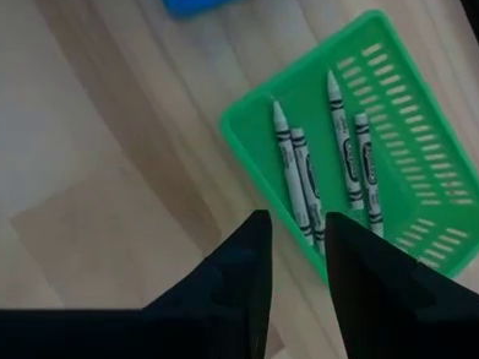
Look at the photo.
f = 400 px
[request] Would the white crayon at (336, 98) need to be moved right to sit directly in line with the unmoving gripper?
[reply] No
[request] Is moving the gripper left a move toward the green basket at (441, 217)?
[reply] No
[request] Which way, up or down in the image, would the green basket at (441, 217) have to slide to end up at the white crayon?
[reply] Up
